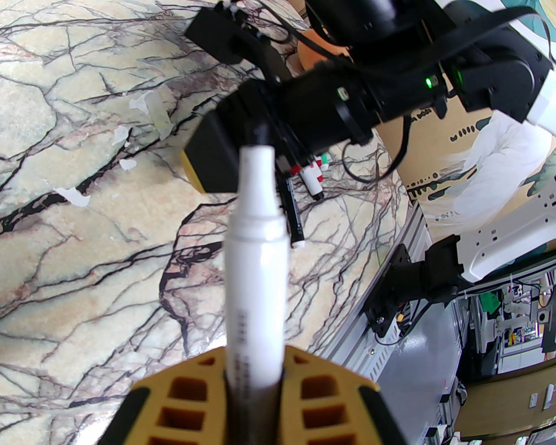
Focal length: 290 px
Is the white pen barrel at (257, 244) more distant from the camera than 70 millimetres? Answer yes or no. No.
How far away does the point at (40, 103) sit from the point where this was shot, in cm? ~18.9 centimetres.
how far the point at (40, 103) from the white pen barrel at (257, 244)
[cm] ~25.4 centimetres.
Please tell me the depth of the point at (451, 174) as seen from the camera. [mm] ~568 millimetres.
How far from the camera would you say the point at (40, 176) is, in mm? ~180 millimetres.
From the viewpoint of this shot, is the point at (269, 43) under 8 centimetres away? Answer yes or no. No.
